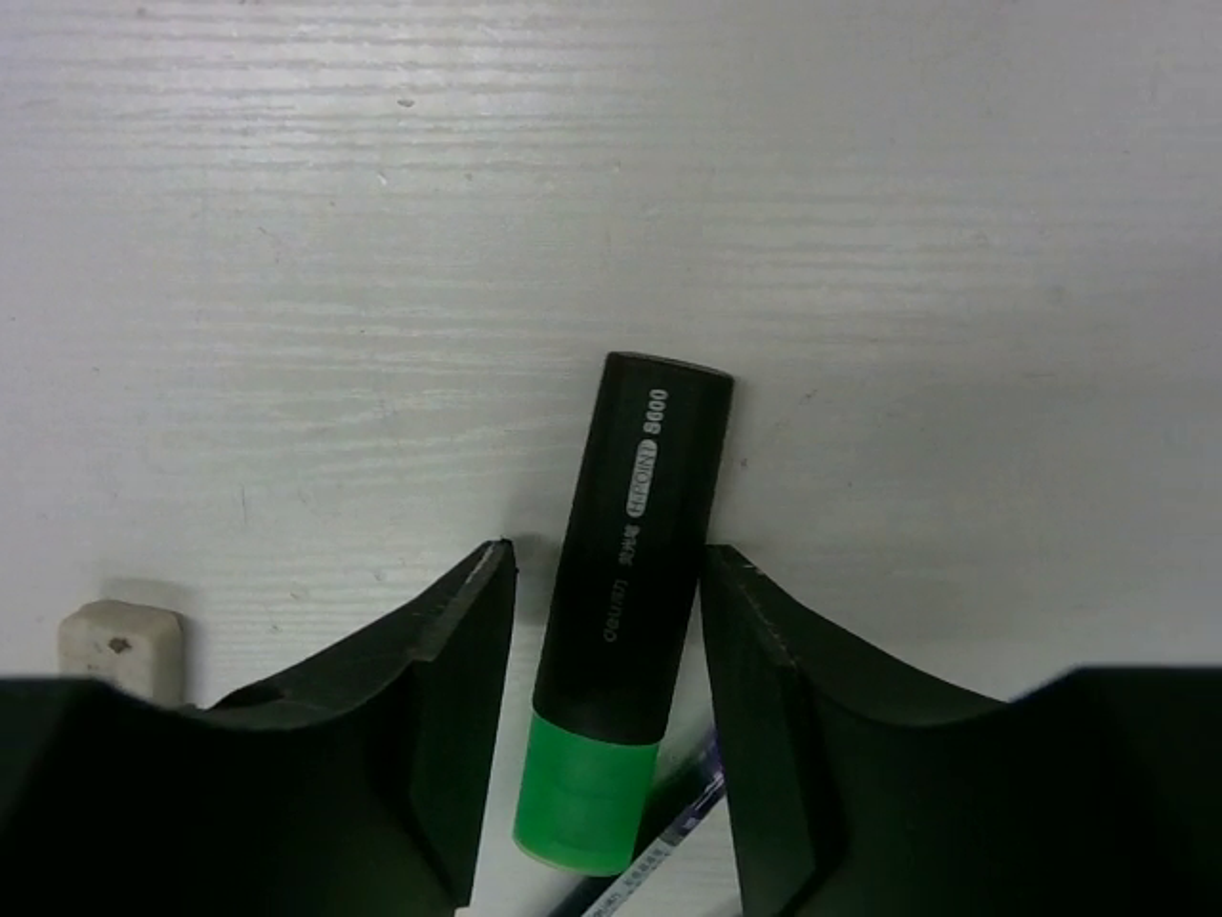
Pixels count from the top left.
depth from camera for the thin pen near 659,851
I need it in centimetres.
16.1 centimetres

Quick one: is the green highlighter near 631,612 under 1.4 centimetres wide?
No

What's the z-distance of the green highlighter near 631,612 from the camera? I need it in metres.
0.138 metres

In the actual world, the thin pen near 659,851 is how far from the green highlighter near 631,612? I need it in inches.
2.4 inches

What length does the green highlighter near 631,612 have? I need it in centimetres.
10.1 centimetres

